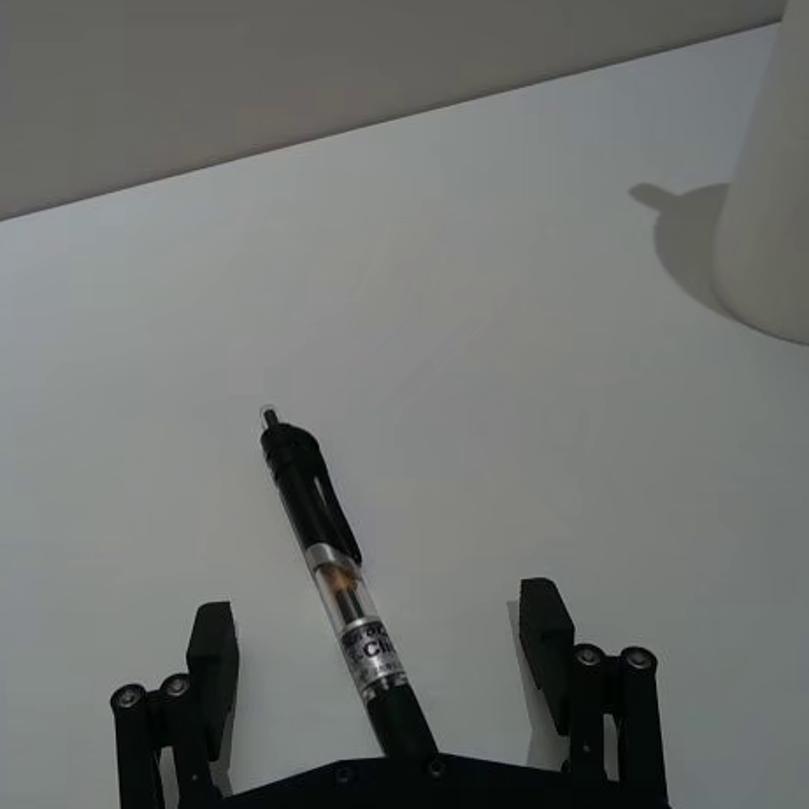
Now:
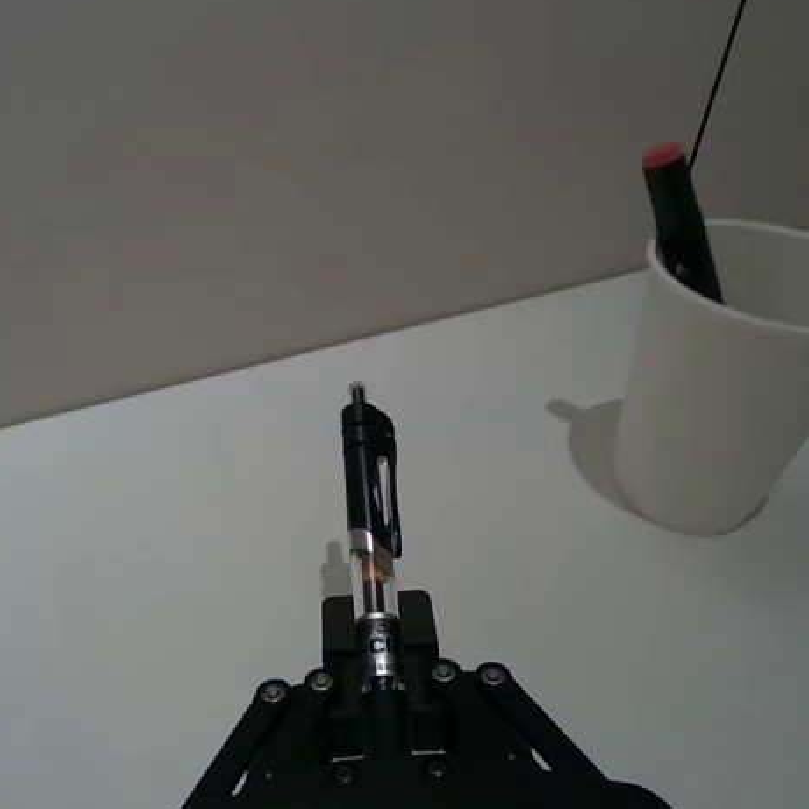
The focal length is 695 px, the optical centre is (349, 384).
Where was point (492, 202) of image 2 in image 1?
out of view
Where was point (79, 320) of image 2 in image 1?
[56, 90]
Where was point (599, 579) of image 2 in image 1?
[683, 398]
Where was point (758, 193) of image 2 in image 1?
out of view
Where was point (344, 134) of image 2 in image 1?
out of view
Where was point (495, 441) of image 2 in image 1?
[564, 235]
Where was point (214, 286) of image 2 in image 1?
[218, 45]
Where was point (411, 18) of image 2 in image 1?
out of view
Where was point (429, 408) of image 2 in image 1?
[483, 196]
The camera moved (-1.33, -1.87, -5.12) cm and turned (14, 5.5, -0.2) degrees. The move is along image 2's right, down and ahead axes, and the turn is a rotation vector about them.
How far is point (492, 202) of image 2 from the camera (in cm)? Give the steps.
Match in image 1: out of view, so can't triangulate
Depth: about 40.6 cm
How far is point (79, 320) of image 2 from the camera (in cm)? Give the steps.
Match in image 1: (56, 90)
Lens distortion: small
Without the rotation = (56, 90) rotated by (-14, -5.5, 0.2) degrees = (-1, 265)
Parallax in x = -1 - 79 = -80 px
Pixels from centre = -1 - 349 = -350 px
Depth = (focal length * move right - pixels from centre * move ahead) / parallax = (695 * (-1.33) - (-350) * (-5.12)) / (-80) = (-924.35 - 1792) / (-80) = -2716.35 / (-80) = 34.0 cm
